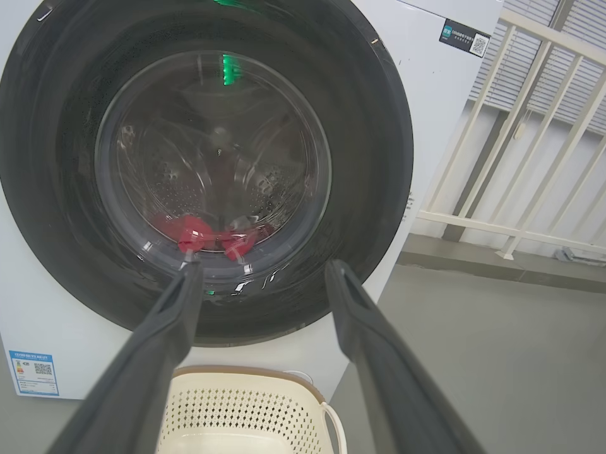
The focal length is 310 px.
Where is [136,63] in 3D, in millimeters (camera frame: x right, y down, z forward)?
(-182, -180, 321)

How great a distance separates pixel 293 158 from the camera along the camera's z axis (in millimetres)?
455

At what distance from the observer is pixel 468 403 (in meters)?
0.838

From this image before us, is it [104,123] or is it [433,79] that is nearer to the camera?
[104,123]

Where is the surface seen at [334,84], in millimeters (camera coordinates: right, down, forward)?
(34, -160, 362)

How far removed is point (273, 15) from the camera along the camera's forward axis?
1.038 ft

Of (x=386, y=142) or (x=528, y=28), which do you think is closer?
(x=386, y=142)

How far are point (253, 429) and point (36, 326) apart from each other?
430 mm

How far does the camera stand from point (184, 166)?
0.452 meters

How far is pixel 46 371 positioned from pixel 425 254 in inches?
61.26

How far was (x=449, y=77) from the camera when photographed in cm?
42.8

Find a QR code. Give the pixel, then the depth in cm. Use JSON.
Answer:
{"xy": [480, 45], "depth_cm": 41.3}

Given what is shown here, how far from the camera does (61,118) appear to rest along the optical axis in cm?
31.1

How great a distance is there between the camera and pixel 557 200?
6.108 feet

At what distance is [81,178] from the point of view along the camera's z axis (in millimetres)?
353

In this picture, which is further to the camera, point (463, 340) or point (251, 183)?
point (463, 340)

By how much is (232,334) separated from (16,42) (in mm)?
436

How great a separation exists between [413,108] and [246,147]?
0.752 ft
